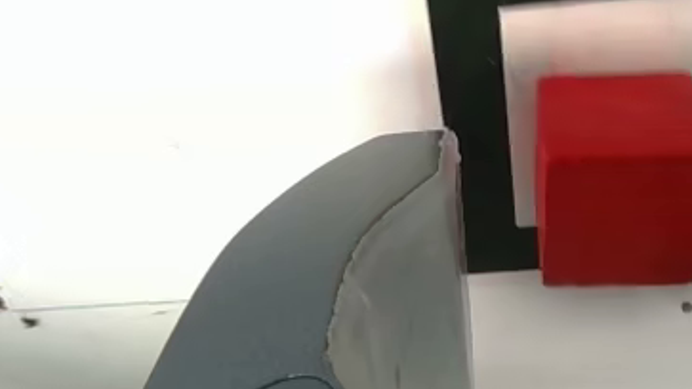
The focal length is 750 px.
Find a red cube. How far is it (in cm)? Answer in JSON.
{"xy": [630, 153], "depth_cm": 16.5}
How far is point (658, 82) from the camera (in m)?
0.191
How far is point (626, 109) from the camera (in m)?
0.181
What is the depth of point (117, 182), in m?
0.222
